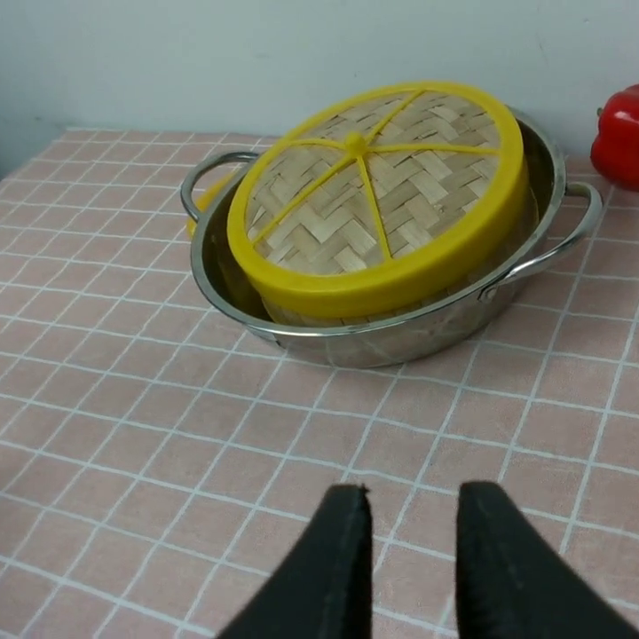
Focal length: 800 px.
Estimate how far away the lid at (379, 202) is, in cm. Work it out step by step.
Real size ≈ 21.2 cm
Endpoints: (244, 270), (520, 132)
Size in pixels = √((520 − 244)² + (270 − 132)²) = 309 px
Depth = focal length × real size ÷ size in pixels = 800 × 21.2 ÷ 309 = 54.9 cm
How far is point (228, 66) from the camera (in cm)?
81.6
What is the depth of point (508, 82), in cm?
68.2
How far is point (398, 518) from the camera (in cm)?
47.5
